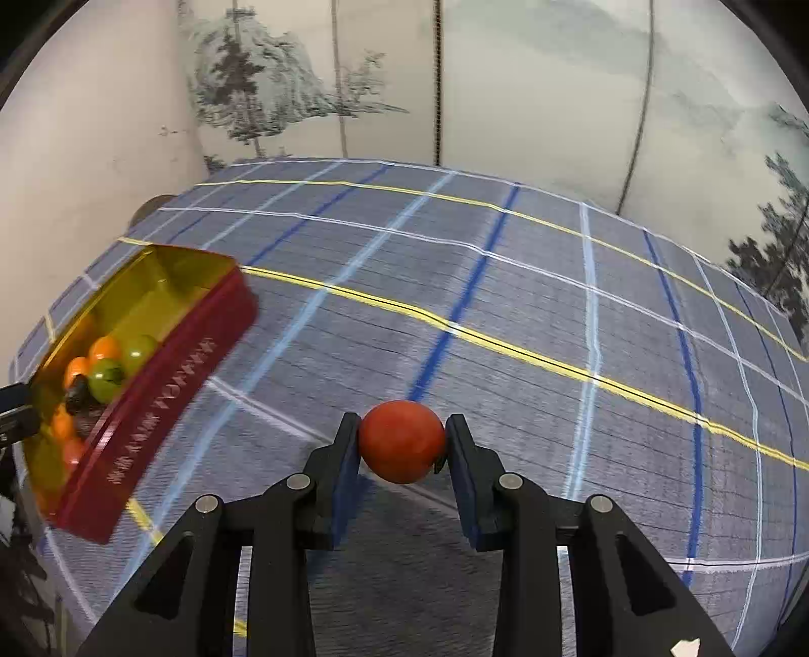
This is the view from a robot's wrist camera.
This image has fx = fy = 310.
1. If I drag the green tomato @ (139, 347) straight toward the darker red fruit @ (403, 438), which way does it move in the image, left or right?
right
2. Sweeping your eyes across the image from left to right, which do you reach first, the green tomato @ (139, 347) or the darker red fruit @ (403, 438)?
the green tomato
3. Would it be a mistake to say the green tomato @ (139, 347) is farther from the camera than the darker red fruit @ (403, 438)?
no
